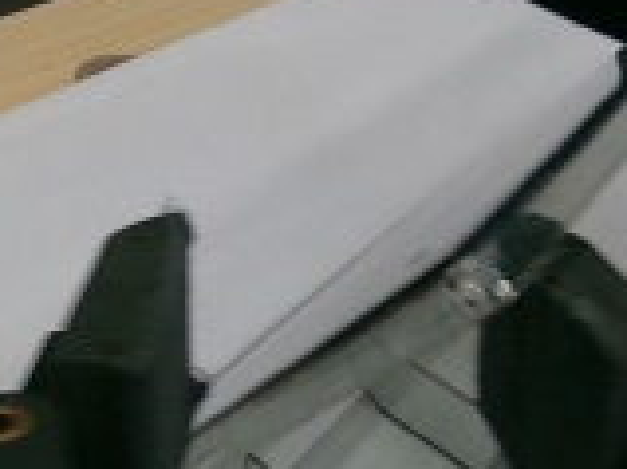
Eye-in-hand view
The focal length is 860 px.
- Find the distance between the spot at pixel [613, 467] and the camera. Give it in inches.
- approximately 2.9 inches
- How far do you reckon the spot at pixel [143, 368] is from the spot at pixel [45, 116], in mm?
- approximately 299 millimeters
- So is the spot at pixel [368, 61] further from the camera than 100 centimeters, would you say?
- no
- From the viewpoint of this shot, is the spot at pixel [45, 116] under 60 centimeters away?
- yes
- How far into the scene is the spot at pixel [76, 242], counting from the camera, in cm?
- approximately 29.9 centimeters
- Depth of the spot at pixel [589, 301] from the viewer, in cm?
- approximately 8.1 centimeters
